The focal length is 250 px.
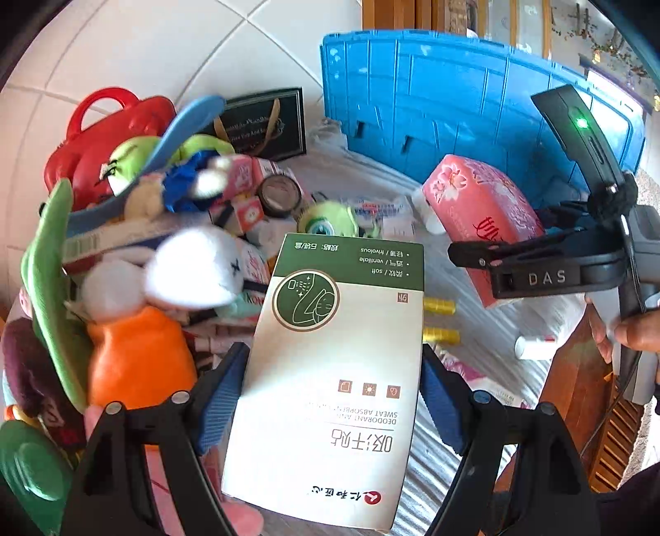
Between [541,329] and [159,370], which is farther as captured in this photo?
[541,329]

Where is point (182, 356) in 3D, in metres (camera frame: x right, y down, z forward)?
(-0.112, 0.059, 0.165)

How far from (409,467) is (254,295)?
0.197m

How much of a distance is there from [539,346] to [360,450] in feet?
0.812

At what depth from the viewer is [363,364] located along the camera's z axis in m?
0.096

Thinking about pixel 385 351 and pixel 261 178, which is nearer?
pixel 385 351

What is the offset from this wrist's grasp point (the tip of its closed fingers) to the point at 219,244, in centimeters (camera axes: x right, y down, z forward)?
(-7.2, -5.8, 2.6)

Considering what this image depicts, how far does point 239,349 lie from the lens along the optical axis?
3.99 inches

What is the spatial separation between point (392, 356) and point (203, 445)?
7.6 cm

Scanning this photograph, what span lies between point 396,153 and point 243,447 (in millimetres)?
473

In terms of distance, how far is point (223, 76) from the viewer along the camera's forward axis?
0.500 meters

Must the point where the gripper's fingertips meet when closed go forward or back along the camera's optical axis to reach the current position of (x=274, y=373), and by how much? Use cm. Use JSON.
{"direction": "back", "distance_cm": 3.2}

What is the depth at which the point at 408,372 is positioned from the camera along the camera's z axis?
0.301 ft

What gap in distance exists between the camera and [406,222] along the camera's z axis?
0.273 metres

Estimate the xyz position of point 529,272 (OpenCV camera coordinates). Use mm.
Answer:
(98, -3, 95)

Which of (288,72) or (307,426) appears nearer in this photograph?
(307,426)

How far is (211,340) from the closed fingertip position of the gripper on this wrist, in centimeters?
12.5

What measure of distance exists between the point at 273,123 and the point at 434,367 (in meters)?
0.558

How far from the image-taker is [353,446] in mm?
80

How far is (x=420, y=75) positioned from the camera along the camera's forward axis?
26.3cm

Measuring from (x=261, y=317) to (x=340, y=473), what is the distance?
0.249 feet

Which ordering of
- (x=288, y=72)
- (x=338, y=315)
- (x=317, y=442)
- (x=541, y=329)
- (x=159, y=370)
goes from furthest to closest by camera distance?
(x=288, y=72), (x=541, y=329), (x=159, y=370), (x=338, y=315), (x=317, y=442)

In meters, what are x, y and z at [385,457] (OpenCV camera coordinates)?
(0.021, 0.067, 0.076)

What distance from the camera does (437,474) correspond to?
5.80 inches

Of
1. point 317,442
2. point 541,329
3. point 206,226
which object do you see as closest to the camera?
point 317,442

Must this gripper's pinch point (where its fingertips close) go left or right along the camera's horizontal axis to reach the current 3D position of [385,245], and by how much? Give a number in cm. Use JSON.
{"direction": "right", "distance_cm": 2.9}

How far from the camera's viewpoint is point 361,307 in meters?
0.109
